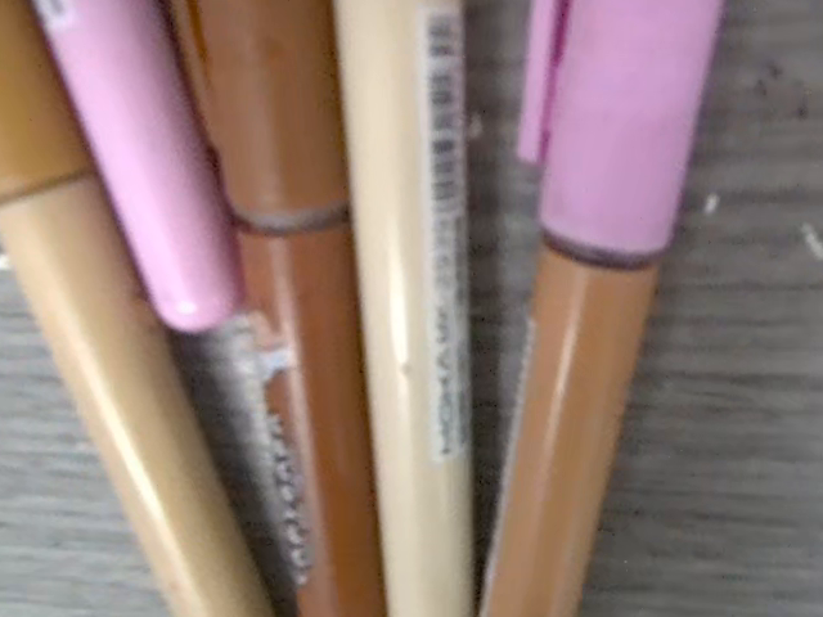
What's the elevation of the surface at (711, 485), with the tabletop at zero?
0.0 inches
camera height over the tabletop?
3.5 inches
